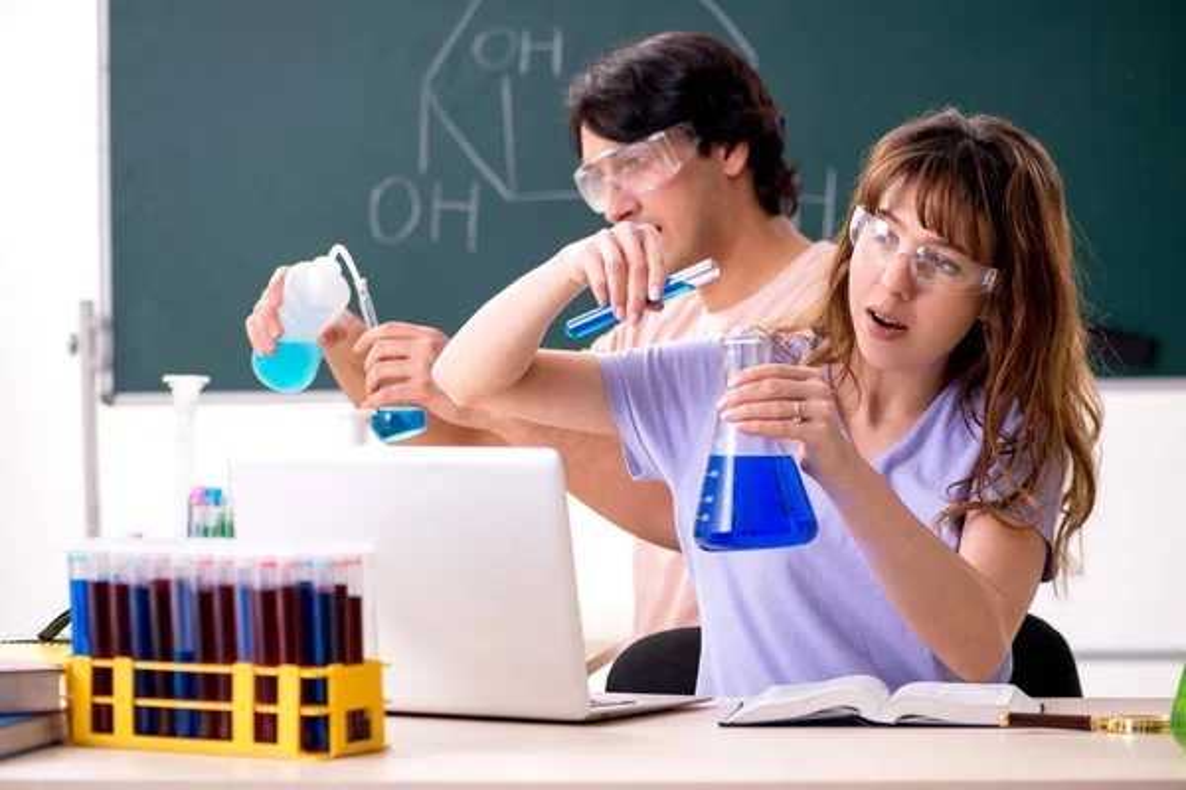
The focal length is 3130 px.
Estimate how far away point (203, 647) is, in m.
2.038
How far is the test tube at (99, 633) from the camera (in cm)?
206.6
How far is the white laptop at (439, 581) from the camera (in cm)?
211.8
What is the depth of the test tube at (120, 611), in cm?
206.1
